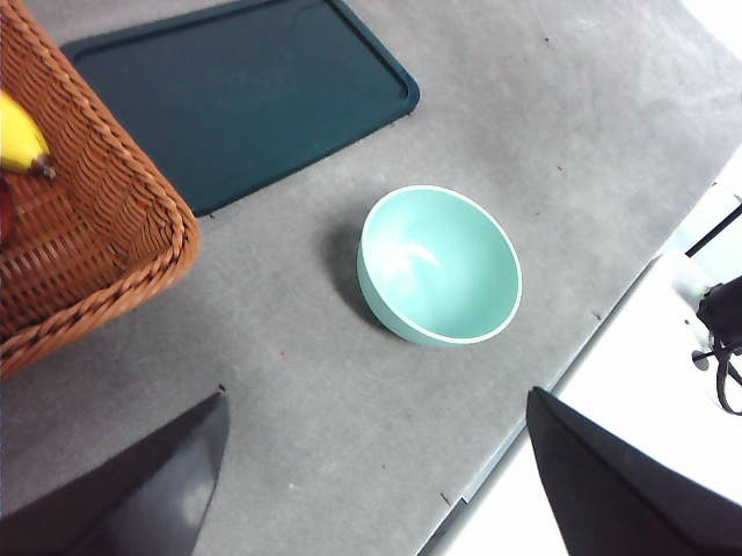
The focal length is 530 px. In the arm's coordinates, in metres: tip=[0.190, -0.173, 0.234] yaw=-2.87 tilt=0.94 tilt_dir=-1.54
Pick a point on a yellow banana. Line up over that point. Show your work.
Yellow banana: pixel (24, 150)
Spot straight below the gripper: (266, 521)
Offset right in the image ≈ -0.159 m
Offset up in the image ≈ 0.177 m
Image right, in the arm's axes = (cos(yaw), sin(yaw)) = (cos(-2.87), sin(-2.87)) = (-0.963, -0.268)
Image up, in the arm's axes = (-sin(yaw), cos(yaw)) = (0.268, -0.963)
Move = offset right × image right + offset up × image up = -0.159 × (-0.963, -0.268) + 0.177 × (0.268, -0.963) = (0.201, -0.128) m
Target = tip + move = (0.190, -0.173) + (0.201, -0.128) = (0.391, -0.301) m
Distance to move = √(0.201² + (-0.128)²) = 0.238 m
Lined up before the move (within 0.02 m)? 0.238 ≥ 0.02, so no
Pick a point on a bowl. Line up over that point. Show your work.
Bowl: pixel (438, 266)
Spot straight below the gripper: (266, 521)
Offset right in the image ≈ 0.115 m
Offset up in the image ≈ 0.187 m
Image right, in the arm's axes = (cos(yaw), sin(yaw)) = (cos(-2.87), sin(-2.87)) = (-0.963, -0.268)
Image up, in the arm's axes = (-sin(yaw), cos(yaw)) = (0.268, -0.963)
Move = offset right × image right + offset up × image up = 0.115 × (-0.963, -0.268) + 0.187 × (0.268, -0.963) = (-0.061, -0.211) m
Target = tip + move = (0.190, -0.173) + (-0.061, -0.211) = (0.129, -0.384) m
Distance to move = √((-0.061)² + (-0.211)²) = 0.220 m
Lined up before the move (within 0.02 m)? 0.220 ≥ 0.02, so no
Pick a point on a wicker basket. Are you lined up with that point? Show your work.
Wicker basket: pixel (107, 234)
Spot straight below the gripper: (266, 521)
Offset right in the image ≈ -0.115 m
Offset up in the image ≈ 0.153 m
Image right, in the arm's axes = (cos(yaw), sin(yaw)) = (cos(-2.87), sin(-2.87)) = (-0.963, -0.268)
Image up, in the arm's axes = (-sin(yaw), cos(yaw)) = (0.268, -0.963)
Move = offset right × image right + offset up × image up = -0.115 × (-0.963, -0.268) + 0.153 × (0.268, -0.963) = (0.152, -0.117) m
Target = tip + move = (0.190, -0.173) + (0.152, -0.117) = (0.342, -0.290) m
Distance to move = √(0.152² + (-0.117)²) = 0.192 m
Lined up (within 0.02 m)? 0.192 ≥ 0.02, so no
